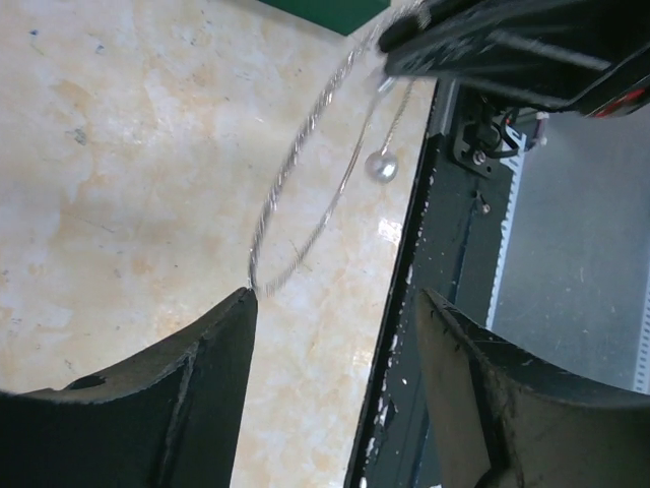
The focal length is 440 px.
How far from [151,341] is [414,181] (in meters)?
0.275

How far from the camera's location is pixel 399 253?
0.416m

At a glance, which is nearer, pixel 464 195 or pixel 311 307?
pixel 311 307

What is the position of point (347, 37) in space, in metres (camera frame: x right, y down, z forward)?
(0.020, -0.178, 0.376)

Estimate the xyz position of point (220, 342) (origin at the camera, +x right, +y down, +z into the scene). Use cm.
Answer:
(-2.5, 2.4, 10.6)

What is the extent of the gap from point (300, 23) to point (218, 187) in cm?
15.2

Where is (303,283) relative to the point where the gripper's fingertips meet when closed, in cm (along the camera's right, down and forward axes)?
(-2.1, 1.2, 20.3)

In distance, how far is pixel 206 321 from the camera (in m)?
0.112

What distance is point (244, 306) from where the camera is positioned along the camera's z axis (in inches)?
5.14

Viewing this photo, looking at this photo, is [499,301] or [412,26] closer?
[412,26]

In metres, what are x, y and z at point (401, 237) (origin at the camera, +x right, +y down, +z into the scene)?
(0.073, -0.006, 0.417)

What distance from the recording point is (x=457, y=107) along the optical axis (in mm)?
436

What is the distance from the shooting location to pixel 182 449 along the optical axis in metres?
0.082

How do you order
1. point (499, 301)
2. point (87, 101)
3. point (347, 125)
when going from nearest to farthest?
point (87, 101) < point (347, 125) < point (499, 301)

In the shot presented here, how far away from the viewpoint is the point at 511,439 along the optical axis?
68 millimetres

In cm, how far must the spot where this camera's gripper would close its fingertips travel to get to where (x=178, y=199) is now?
19.2

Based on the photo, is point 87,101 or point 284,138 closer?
point 87,101

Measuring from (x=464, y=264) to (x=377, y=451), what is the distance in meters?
0.197

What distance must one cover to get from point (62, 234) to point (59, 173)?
37 millimetres

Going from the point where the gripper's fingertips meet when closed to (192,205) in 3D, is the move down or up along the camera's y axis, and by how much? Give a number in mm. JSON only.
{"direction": "up", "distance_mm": 46}

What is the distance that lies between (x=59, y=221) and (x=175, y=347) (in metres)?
0.216

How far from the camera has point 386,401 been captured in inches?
15.51

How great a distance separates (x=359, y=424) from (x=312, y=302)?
124 mm

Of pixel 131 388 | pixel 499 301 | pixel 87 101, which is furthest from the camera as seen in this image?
pixel 499 301

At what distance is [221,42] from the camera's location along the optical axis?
0.319 m

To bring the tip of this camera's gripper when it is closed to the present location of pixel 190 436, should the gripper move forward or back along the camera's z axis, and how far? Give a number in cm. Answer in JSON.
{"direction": "back", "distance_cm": 6.4}

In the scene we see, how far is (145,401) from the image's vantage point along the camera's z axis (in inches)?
2.63
